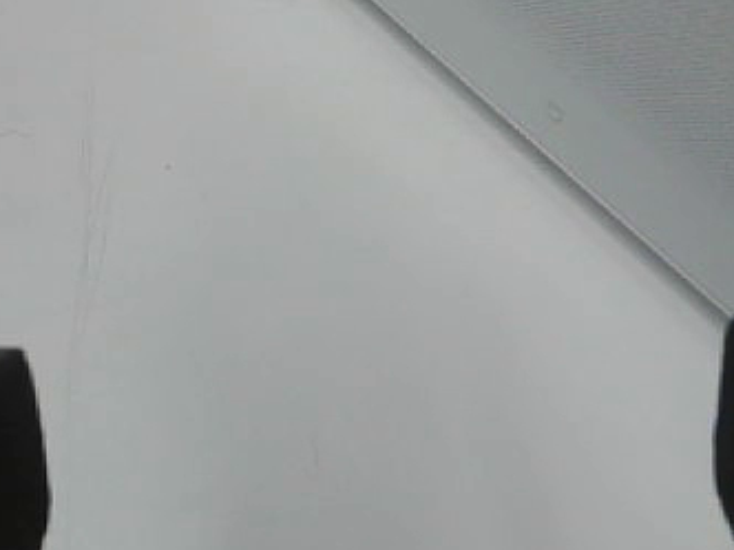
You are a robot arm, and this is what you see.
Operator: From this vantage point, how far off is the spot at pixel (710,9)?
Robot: ~337mm
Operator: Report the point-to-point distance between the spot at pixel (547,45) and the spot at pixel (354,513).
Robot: ~187mm
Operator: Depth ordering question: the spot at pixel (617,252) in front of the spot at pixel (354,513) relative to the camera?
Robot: No
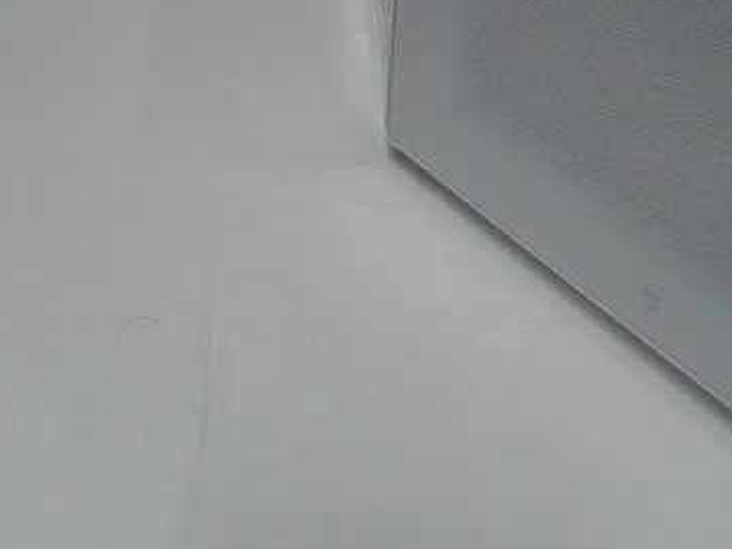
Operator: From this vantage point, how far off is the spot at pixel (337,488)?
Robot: ~409mm
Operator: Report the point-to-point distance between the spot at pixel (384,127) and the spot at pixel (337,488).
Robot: ~234mm
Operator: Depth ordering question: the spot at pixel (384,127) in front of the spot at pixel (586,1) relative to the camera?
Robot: No
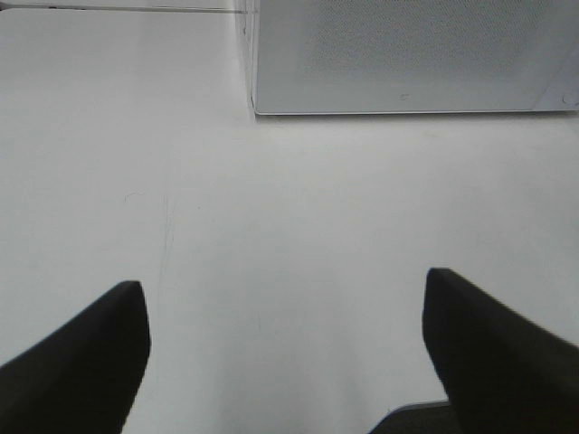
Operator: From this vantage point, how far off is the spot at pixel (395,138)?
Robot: ~534mm
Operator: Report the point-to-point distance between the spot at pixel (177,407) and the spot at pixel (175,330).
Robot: ~59mm
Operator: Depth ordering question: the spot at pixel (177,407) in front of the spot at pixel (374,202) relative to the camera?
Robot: Yes
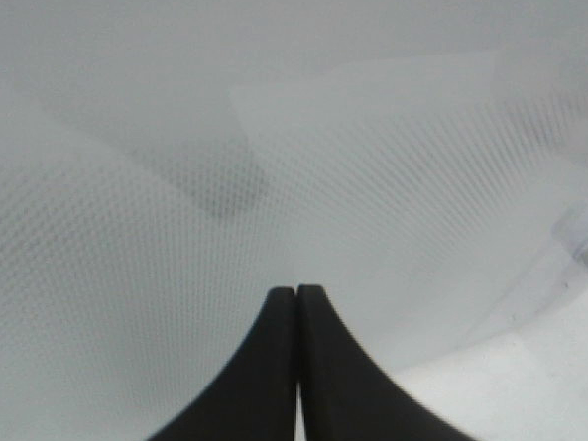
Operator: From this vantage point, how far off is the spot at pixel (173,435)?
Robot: ~66mm
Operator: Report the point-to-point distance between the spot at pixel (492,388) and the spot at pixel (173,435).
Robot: ~310mm
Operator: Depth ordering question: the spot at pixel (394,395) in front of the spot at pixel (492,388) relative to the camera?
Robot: Yes
